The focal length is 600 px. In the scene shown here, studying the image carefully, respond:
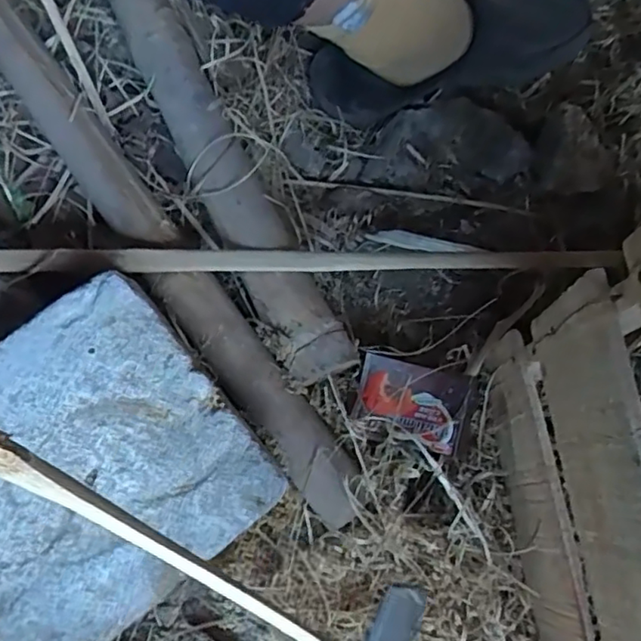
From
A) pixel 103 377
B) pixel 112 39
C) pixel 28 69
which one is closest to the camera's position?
pixel 103 377

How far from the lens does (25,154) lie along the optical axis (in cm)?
53.7

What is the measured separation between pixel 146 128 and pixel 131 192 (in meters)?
0.084

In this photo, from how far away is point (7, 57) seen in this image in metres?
0.539

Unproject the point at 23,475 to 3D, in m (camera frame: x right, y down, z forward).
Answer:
(-0.129, 0.067, 0.260)

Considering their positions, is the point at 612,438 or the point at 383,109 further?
the point at 383,109

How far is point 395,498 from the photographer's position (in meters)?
0.440

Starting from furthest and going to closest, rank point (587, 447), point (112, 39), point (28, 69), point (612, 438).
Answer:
point (112, 39) → point (28, 69) → point (587, 447) → point (612, 438)

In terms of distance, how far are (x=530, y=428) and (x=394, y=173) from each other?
27.5 cm

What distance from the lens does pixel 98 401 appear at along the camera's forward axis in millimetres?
387

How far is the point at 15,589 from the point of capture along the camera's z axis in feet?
1.195

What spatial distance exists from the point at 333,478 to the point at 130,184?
292mm

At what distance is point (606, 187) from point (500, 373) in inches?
8.57

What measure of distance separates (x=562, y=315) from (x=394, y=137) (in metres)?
0.293

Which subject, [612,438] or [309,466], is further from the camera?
[309,466]

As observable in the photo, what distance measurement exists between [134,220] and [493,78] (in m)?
0.373

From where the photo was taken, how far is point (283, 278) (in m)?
0.480

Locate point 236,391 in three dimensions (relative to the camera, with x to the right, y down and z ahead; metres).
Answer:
(-0.065, 0.055, 0.465)

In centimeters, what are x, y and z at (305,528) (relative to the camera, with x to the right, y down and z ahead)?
(-1.2, 15.6, 45.0)

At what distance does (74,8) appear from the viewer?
0.567 metres

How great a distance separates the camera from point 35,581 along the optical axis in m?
0.365

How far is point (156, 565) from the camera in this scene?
0.370 meters
